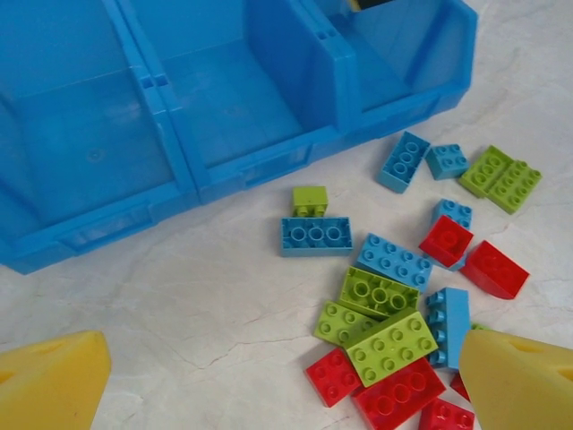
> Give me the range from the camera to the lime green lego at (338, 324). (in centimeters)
29.3 cm
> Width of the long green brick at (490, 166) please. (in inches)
1.1 in
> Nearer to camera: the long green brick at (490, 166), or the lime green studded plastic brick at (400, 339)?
the lime green studded plastic brick
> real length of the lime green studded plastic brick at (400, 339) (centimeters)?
6.3 cm
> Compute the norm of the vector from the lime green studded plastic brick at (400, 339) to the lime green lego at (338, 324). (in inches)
2.0 in
